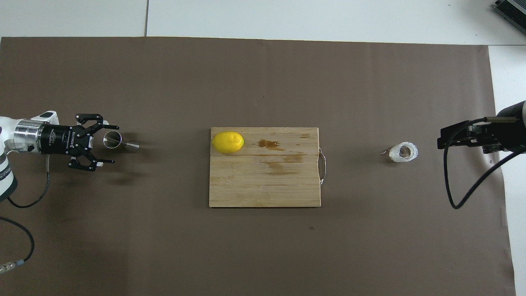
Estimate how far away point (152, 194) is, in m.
0.85
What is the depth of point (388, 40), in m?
0.94
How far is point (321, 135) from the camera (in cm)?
89.0
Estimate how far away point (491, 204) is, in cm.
85.9
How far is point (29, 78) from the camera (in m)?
0.91
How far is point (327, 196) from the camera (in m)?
0.86
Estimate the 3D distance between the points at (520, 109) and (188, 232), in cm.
80.1
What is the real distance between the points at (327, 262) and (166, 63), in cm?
80.4
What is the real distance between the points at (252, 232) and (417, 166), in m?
0.55
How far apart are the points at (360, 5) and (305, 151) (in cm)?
54.7
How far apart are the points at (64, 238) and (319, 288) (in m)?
0.76
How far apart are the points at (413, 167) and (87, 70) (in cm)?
109.1
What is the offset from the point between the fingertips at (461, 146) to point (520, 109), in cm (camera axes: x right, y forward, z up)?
-2.5, -15.1, 5.0
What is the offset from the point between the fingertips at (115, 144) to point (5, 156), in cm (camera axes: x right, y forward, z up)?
-21.4, -9.6, -3.1
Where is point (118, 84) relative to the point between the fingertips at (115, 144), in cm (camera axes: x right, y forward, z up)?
-5.9, 12.9, 19.3
